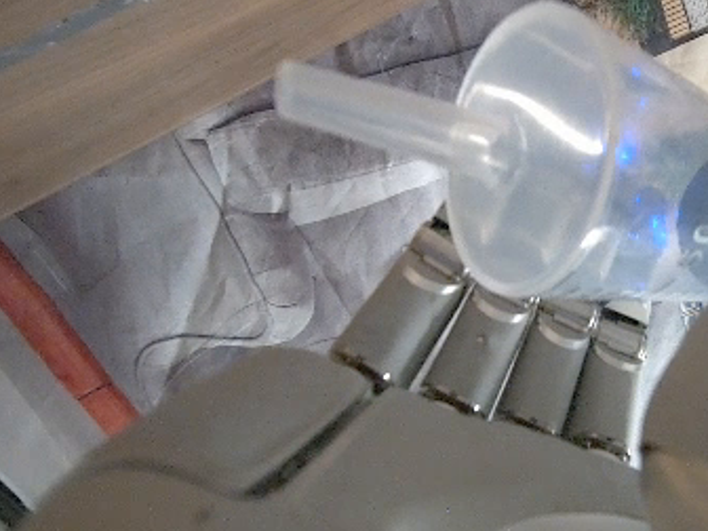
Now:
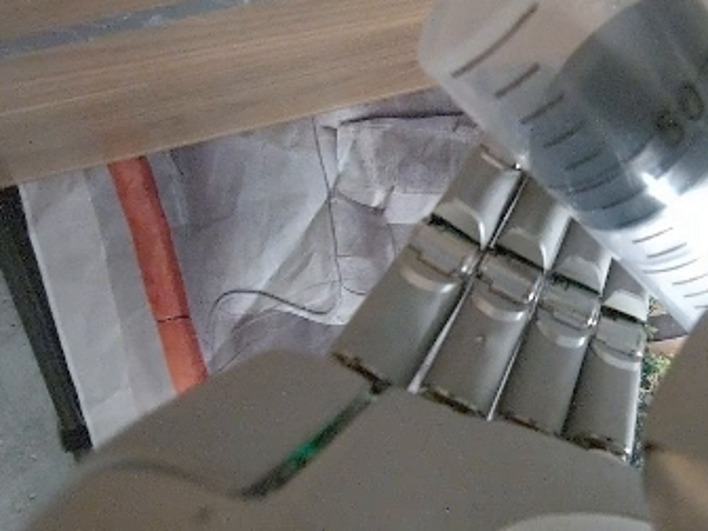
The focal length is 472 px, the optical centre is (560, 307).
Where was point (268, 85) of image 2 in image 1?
[109, 118]
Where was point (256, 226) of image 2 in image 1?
[150, 269]
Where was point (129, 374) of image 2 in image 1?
[68, 457]
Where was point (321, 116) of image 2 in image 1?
[182, 130]
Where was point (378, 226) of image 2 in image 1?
[285, 231]
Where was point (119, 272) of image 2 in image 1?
[11, 362]
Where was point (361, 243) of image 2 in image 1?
[274, 254]
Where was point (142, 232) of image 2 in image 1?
[20, 312]
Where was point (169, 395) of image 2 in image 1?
hidden
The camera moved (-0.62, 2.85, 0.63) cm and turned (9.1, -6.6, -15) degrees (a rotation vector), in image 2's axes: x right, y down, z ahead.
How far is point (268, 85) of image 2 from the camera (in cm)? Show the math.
Same point in image 1: (109, 118)
Lens distortion: small, but non-square pixels can throw off triangulation
Depth by eye ≈ 41.6 cm
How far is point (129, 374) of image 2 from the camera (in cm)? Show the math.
Same point in image 1: (68, 457)
Lens distortion: small, but non-square pixels can throw off triangulation
Depth by eye ≈ 54.0 cm
